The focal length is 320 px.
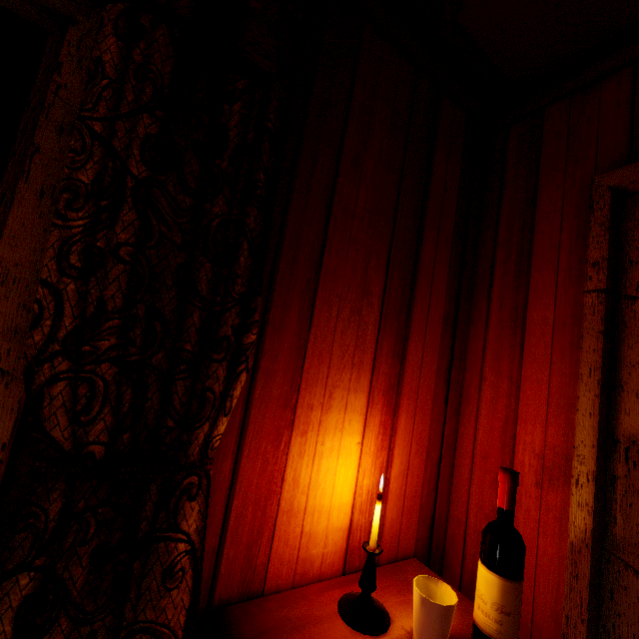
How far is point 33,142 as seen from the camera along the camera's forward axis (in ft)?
2.19

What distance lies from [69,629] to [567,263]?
5.68 ft

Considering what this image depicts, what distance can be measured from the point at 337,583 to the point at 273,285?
3.20ft

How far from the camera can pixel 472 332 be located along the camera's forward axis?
149 cm

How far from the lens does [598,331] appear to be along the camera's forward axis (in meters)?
1.01

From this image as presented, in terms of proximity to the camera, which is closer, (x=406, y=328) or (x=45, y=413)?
(x=45, y=413)

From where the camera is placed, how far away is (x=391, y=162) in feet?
4.12

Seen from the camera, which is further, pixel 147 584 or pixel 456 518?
pixel 456 518

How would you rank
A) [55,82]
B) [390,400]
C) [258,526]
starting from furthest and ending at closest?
1. [390,400]
2. [258,526]
3. [55,82]

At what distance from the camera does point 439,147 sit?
1418 mm

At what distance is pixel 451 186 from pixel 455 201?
2.7 inches

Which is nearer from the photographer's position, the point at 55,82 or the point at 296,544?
the point at 55,82

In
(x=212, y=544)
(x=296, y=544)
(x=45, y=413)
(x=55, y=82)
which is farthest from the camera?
(x=296, y=544)

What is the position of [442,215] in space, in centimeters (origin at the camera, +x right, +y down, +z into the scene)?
(55, -46, 142)

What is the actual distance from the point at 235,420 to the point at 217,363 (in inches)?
10.8

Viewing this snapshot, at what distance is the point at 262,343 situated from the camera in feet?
3.11

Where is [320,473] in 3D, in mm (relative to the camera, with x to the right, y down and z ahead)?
(5, 508, 1052)

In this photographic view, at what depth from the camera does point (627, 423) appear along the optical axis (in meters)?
0.95

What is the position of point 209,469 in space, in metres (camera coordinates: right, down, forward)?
(-0.26, 0.36, 0.76)

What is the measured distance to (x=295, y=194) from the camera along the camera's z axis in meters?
1.02

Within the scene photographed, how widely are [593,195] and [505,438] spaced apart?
0.95m

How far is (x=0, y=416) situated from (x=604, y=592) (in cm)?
158

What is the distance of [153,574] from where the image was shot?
649 millimetres
